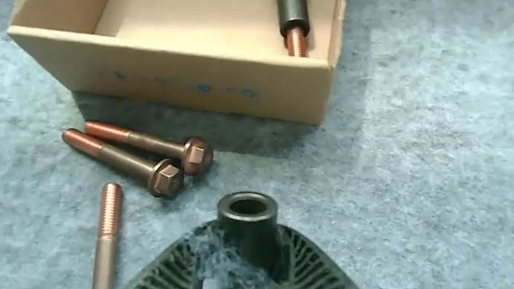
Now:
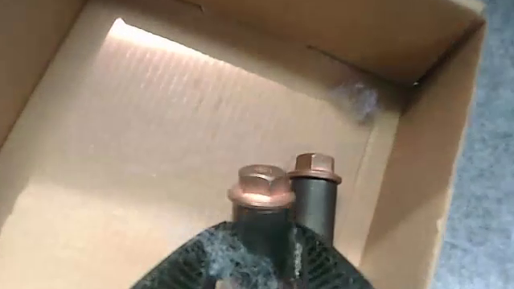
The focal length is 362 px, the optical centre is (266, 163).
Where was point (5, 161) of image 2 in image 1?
[107, 20]
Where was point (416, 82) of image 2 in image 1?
out of view
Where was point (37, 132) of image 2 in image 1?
[123, 3]
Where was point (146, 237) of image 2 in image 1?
[198, 41]
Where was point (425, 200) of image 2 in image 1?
out of view
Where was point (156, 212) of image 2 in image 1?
[201, 28]
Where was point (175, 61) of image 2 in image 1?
out of view
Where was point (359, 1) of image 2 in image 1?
out of view
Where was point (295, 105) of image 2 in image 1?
out of view
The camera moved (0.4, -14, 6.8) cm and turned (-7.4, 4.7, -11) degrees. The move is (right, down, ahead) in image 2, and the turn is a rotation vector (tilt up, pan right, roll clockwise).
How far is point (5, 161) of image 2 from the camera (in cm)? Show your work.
In image 1: (107, 20)
Lens distortion: small
Without the rotation = (107, 20) rotated by (7.4, -4.7, 11) degrees = (96, -79)
Parallax in y = -79 − 161 = -240 px
Pixels from centre = -79 − 163 = -242 px
Depth = (focal length × move down − pixels from centre × move ahead) ÷ parallax = (362 × (-14) − (-242) × 6.8) ÷ (-240) = (-5068 − (-1645.6)) ÷ (-240) = -3422.4 ÷ (-240) = 14.3 cm
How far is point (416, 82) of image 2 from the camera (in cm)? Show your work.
In image 1: out of view, so can't triangulate
Depth by eye ≈ 15.7 cm
